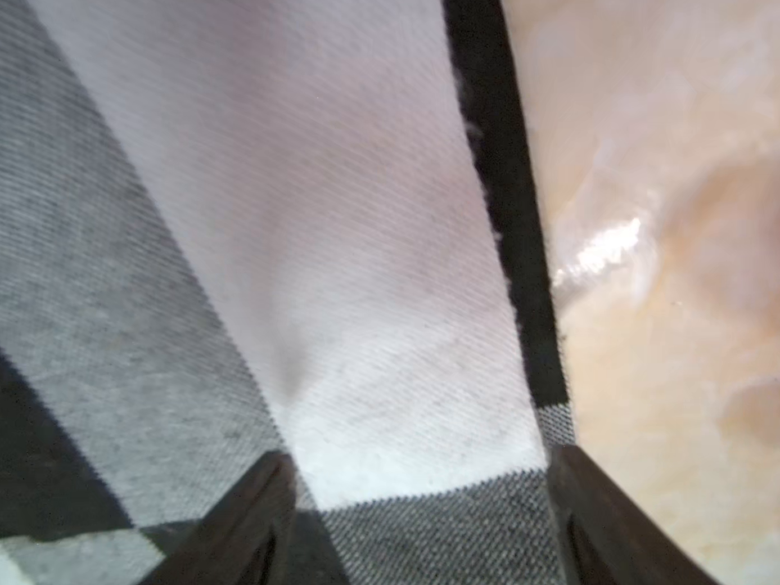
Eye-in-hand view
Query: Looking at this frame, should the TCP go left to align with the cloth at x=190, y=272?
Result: Yes.
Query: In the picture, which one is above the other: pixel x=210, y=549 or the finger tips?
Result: The finger tips.
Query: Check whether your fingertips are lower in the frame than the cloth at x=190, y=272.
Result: Yes.
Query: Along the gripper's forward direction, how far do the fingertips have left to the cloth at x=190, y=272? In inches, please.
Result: 1.2 inches.
